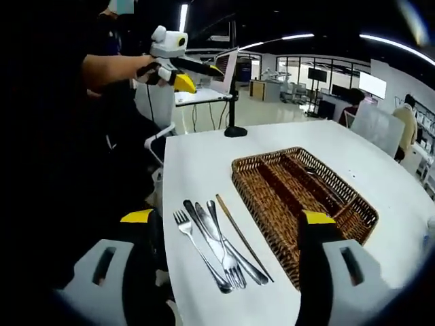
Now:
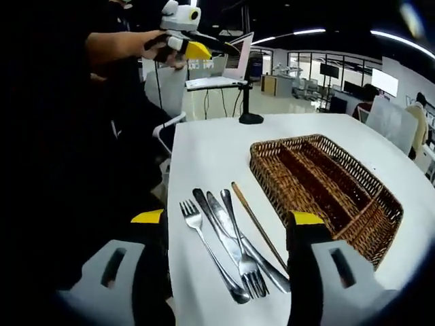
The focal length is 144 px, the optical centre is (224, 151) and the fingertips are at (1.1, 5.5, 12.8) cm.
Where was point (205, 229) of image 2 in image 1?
[195, 234]
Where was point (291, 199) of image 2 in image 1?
[264, 208]
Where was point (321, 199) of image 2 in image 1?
[294, 207]
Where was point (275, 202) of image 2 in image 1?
[252, 210]
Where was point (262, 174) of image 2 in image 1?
[241, 187]
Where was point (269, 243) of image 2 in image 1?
[247, 245]
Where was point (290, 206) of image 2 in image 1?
[263, 214]
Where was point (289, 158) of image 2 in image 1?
[266, 172]
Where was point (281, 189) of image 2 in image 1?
[255, 200]
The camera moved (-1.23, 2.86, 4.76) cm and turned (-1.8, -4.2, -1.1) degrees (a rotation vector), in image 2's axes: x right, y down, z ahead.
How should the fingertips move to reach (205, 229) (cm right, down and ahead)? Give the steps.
In image 1: (195, 234)
Lens distortion: too large to triangulate
Estimated depth ≈ 19.4 cm
Right of the camera ≈ -2.9 cm
Down from the camera ≈ 12.0 cm
Offset = (right, down, depth) - fingertips = (-2.9, 12.0, 19.4) - (1.1, 5.5, 12.8) = (-4.0, 6.5, 6.6) cm
Between the fingers? no
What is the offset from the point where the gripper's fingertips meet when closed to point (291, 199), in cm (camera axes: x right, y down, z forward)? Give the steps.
In image 1: (264, 208)
Lens distortion: too large to triangulate
Estimated depth ≈ 18.4 cm
Right of the camera ≈ 9.6 cm
Down from the camera ≈ 7.0 cm
Offset = (right, down, depth) - fingertips = (9.6, 7.0, 18.4) - (1.1, 5.5, 12.8) = (8.5, 1.5, 5.6) cm
Between the fingers? no
